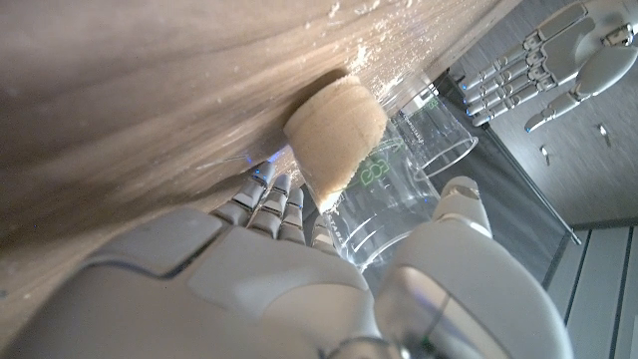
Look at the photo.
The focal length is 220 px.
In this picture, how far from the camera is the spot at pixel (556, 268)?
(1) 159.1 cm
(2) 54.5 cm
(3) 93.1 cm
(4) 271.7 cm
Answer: (3) 93.1 cm
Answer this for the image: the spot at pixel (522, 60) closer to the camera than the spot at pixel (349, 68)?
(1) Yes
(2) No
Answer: (2) No
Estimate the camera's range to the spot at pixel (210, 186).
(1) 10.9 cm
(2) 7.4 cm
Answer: (1) 10.9 cm
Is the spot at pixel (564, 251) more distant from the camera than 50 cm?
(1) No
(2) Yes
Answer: (2) Yes
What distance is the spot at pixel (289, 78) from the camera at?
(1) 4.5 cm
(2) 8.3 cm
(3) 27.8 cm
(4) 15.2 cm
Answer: (2) 8.3 cm
